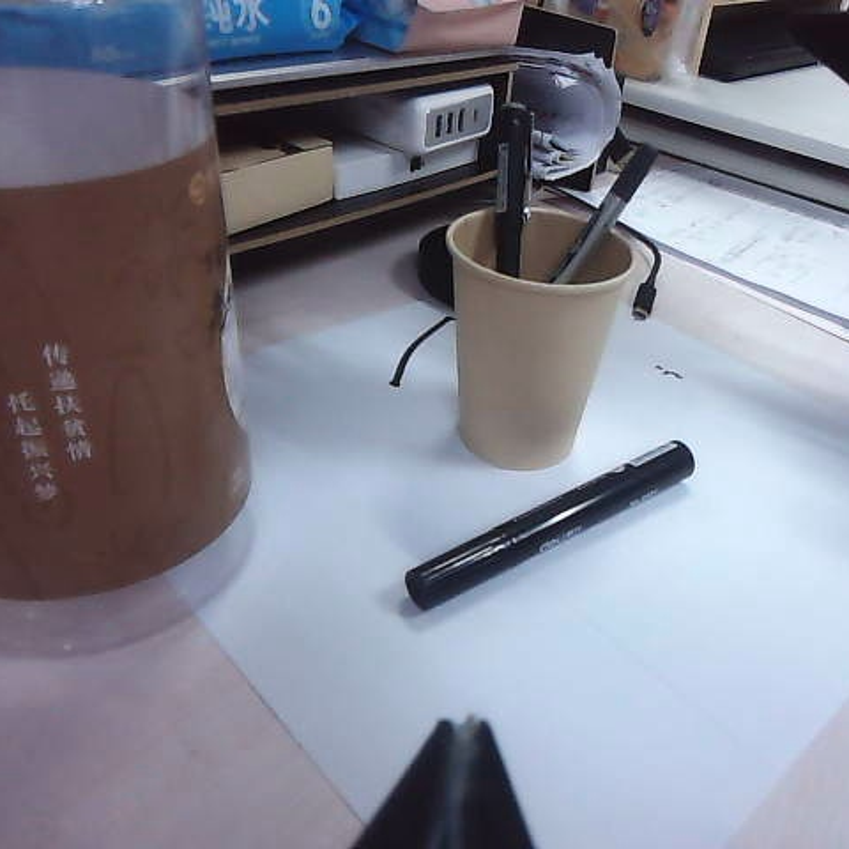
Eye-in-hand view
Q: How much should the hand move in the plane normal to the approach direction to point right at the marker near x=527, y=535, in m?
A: Right: 0.001 m, then down: 0.099 m.
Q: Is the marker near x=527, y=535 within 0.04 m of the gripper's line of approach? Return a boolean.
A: False
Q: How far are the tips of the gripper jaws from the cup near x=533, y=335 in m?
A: About 0.212 m.
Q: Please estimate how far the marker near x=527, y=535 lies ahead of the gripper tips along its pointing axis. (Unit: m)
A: About 0.175 m.
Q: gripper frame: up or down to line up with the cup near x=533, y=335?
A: Down.
